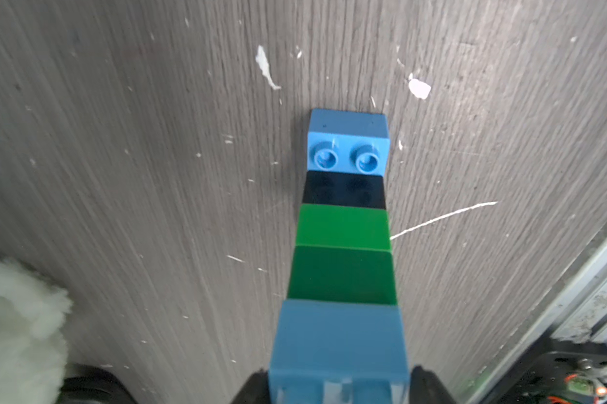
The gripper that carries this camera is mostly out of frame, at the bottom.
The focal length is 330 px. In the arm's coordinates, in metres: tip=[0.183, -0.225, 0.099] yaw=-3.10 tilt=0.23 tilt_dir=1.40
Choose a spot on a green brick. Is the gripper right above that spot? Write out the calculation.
Green brick: pixel (346, 227)
Where the gripper would land: (337, 391)
Error right in the image ≈ 0.001 m
Error up in the image ≈ 0.024 m
Image right, in the arm's axes = (cos(yaw), sin(yaw)) = (cos(-3.10), sin(-3.10)) = (-0.999, -0.042)
Image up, in the arm's axes = (-sin(yaw), cos(yaw)) = (0.042, -0.999)
Move = error right × image right + error up × image up = 0.001 × (-0.999, -0.042) + 0.024 × (0.042, -0.999) = (0.000, -0.024) m
Goal = tip + move = (0.183, -0.225) + (0.000, -0.024) = (0.183, -0.249) m
Distance to move = √(0.000² + (-0.024)²) = 0.024 m
Lined up (within 0.02 m)? 0.024 ≥ 0.02, so no
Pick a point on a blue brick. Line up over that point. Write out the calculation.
Blue brick: pixel (349, 138)
Where the gripper would land: (337, 391)
Error right in the image ≈ 0.002 m
Error up in the image ≈ 0.040 m
Image right, in the arm's axes = (cos(yaw), sin(yaw)) = (cos(-3.10), sin(-3.10)) = (-0.999, -0.042)
Image up, in the arm's axes = (-sin(yaw), cos(yaw)) = (0.042, -0.999)
Move = error right × image right + error up × image up = 0.002 × (-0.999, -0.042) + 0.040 × (0.042, -0.999) = (0.000, -0.040) m
Goal = tip + move = (0.183, -0.225) + (0.000, -0.040) = (0.183, -0.265) m
Distance to move = √(0.000² + (-0.040)²) = 0.040 m
Lined up before moving (within 0.02 m)? 0.040 ≥ 0.02, so no
